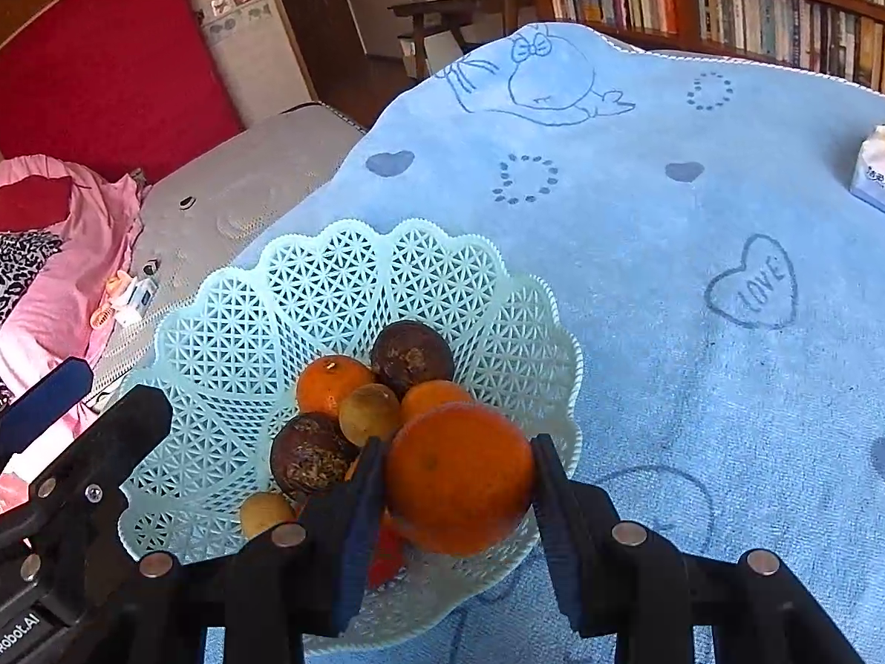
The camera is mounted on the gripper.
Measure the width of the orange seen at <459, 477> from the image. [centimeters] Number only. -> 3.5
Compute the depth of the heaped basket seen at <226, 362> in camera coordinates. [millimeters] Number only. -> 233
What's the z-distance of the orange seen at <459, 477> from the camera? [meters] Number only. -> 0.100
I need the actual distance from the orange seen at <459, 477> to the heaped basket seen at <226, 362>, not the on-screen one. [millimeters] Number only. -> 187
